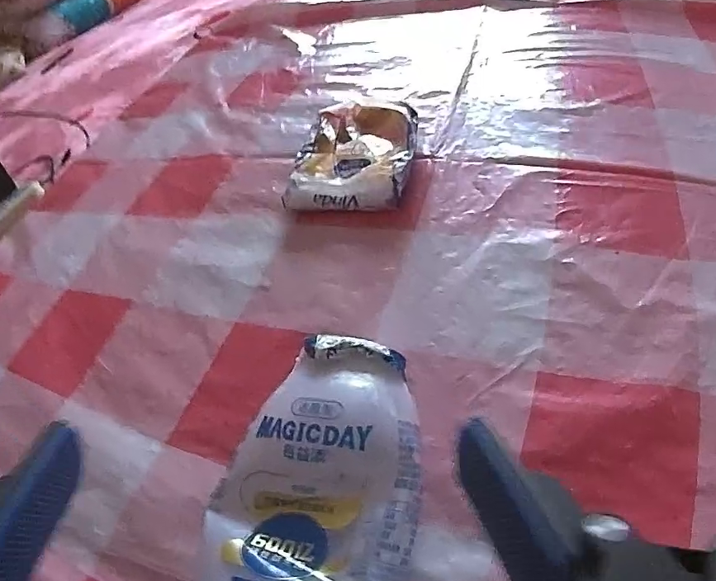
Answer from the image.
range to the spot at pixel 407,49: 33.0 cm
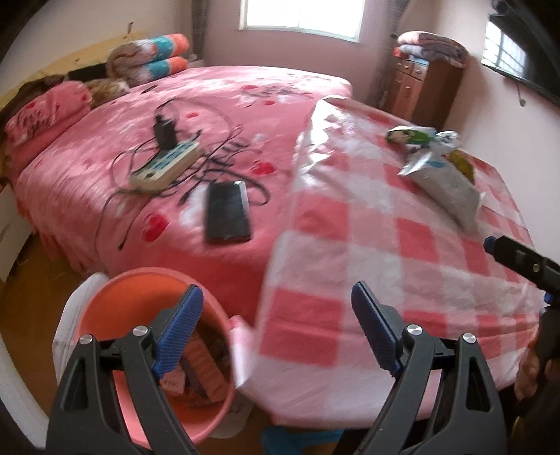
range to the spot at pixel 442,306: 15.3 cm
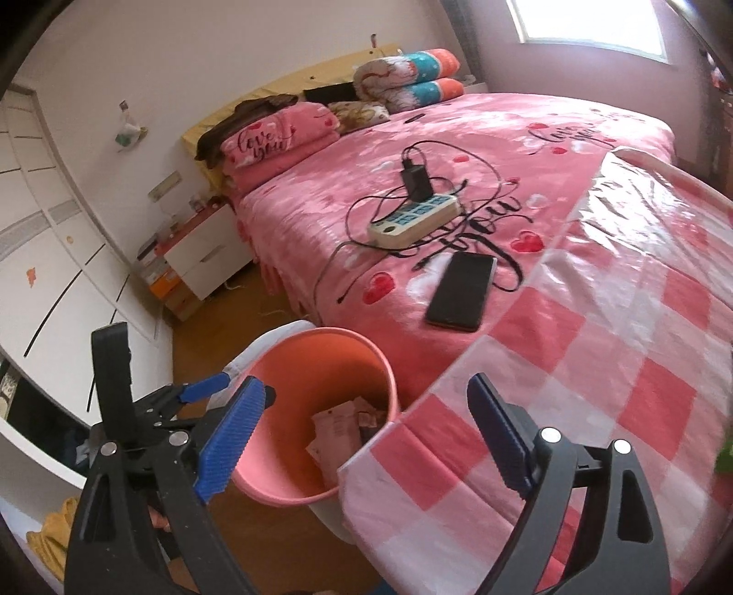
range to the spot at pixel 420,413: 16.7 cm
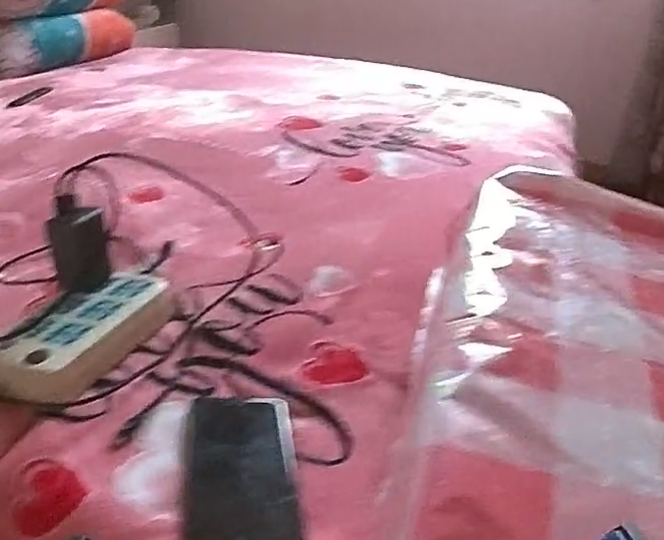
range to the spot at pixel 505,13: 245.2 cm
